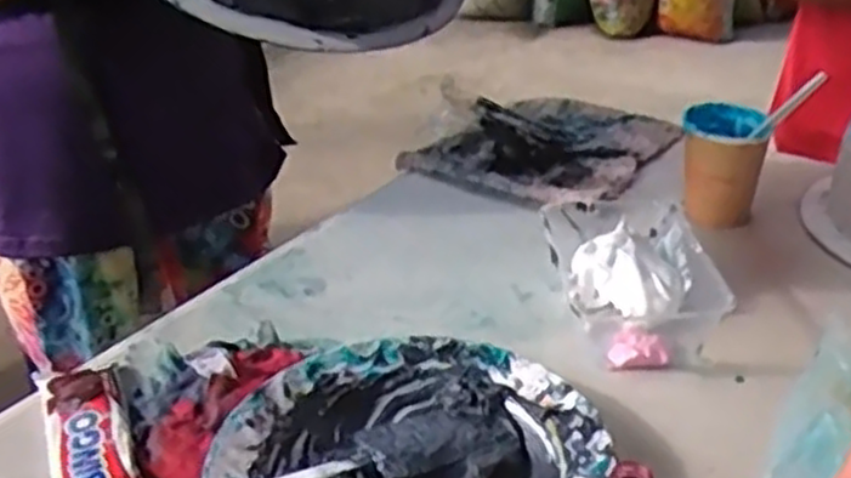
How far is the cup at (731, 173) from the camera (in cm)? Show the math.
Opposite edges: (724, 102), (724, 229)
Physical size ≈ 11.6 cm
Size in pixels = 229 − 102 = 127 px
Focal length ≈ 900 px
Depth = focal length × physical size / size in pixels = 900 × 11.6 / 127 = 82.2 cm
